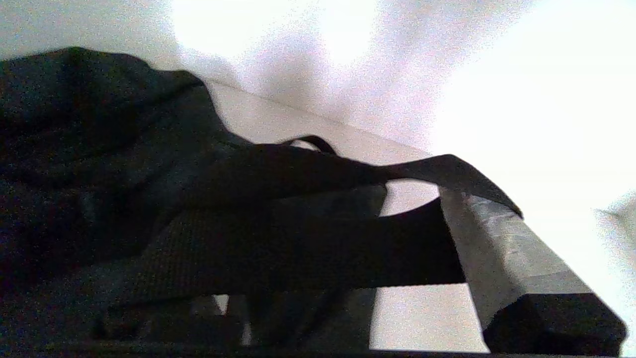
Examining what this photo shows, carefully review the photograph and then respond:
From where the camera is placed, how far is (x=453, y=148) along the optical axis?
490 millimetres
